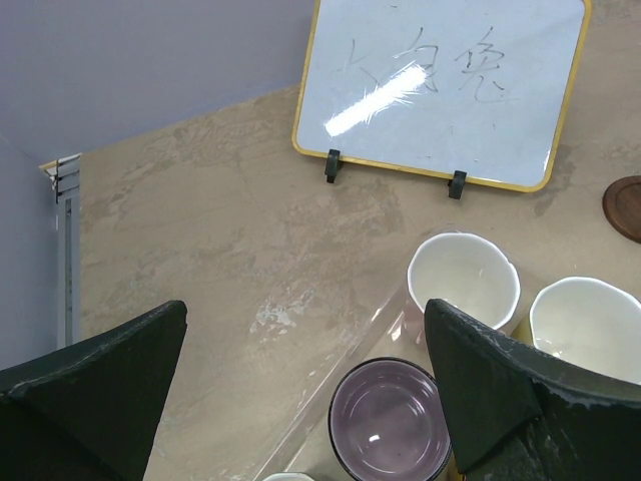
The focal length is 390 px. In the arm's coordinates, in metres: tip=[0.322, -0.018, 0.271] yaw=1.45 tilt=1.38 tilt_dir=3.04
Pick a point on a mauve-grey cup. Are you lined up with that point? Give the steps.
Mauve-grey cup: pixel (388, 430)
Spot straight below the gripper: (344, 394)
Offset right in the image: about 0.030 m
Offset up in the image: about -0.023 m
Image right, in the arm's axes = (cos(yaw), sin(yaw)) = (cos(1.45), sin(1.45)) = (0.121, 0.993)
Image up, in the arm's axes = (-sin(yaw), cos(yaw)) = (-0.993, 0.121)
Move = offset right * image right + offset up * image up = 0.030 * (0.121, 0.993) + (-0.023) * (-0.993, 0.121) = (0.026, 0.027) m
Goal = tip + move = (0.322, -0.018) + (0.026, 0.027) = (0.348, 0.009) m
Distance to move = sqrt(0.026^2 + 0.027^2) = 0.037 m
Lined up (within 0.02 m)? 0.037 >= 0.02, so no
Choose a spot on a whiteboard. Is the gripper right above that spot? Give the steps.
Whiteboard: pixel (433, 87)
Spot straight below the gripper: (344, 394)
Offset right in the image: about 0.113 m
Offset up in the image: about 0.325 m
Image right, in the arm's axes = (cos(yaw), sin(yaw)) = (cos(1.45), sin(1.45)) = (0.121, 0.993)
Image up, in the arm's axes = (-sin(yaw), cos(yaw)) = (-0.993, 0.121)
Move = offset right * image right + offset up * image up = 0.113 * (0.121, 0.993) + 0.325 * (-0.993, 0.121) = (-0.309, 0.152) m
Goal = tip + move = (0.322, -0.018) + (-0.309, 0.152) = (0.013, 0.134) m
Distance to move = sqrt((-0.309)^2 + 0.152^2) = 0.344 m
Lined up (within 0.02 m)? 0.344 >= 0.02, so no
